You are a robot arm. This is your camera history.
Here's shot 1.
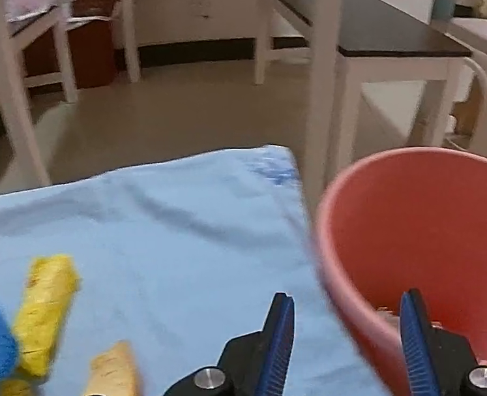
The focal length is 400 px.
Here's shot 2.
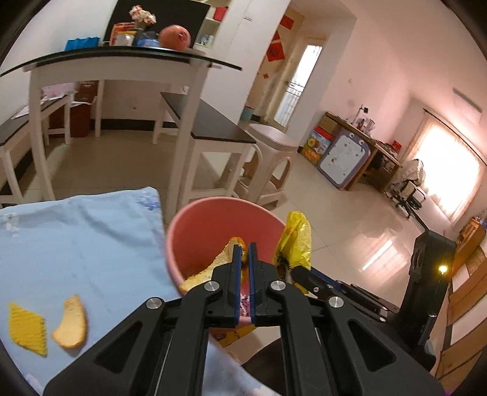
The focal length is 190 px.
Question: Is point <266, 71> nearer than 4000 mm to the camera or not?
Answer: yes

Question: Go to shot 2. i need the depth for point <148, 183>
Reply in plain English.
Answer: The camera is 1062 mm from point <148, 183>.

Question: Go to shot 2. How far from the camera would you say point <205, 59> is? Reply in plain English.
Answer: Roughly 343 mm from the viewpoint.

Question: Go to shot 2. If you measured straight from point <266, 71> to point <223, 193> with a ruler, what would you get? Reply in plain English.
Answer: Roughly 2770 mm in a straight line.

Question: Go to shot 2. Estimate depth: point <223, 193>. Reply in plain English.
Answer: I'd say 1037 mm.

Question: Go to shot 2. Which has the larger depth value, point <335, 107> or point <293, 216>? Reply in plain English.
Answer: Looks like point <335, 107>.

